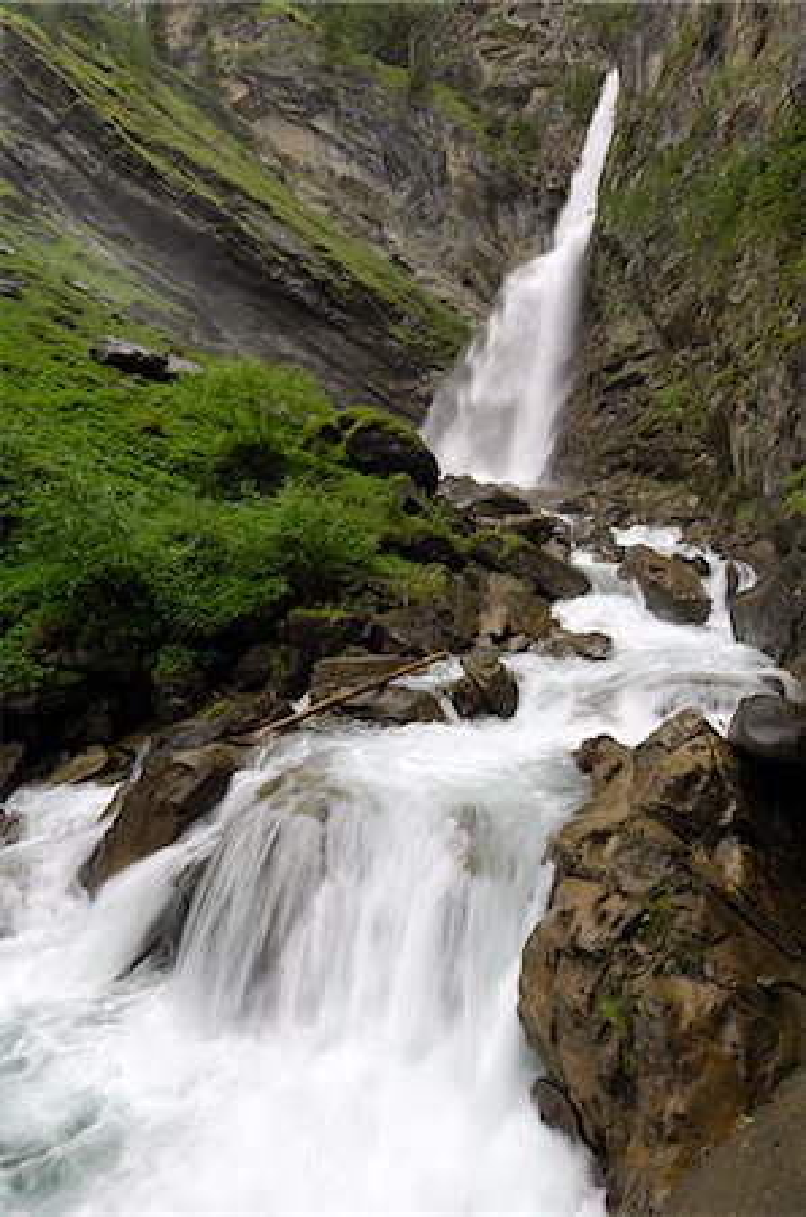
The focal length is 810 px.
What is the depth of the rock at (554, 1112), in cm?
501.4
